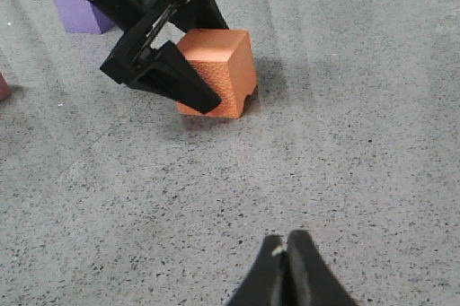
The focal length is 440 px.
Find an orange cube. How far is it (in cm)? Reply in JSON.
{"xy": [220, 55], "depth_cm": 37.9}
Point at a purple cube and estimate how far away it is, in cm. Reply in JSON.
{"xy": [81, 17], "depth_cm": 57.9}
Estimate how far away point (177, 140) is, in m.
0.390
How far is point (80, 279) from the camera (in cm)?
28.3
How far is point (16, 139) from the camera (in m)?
0.415
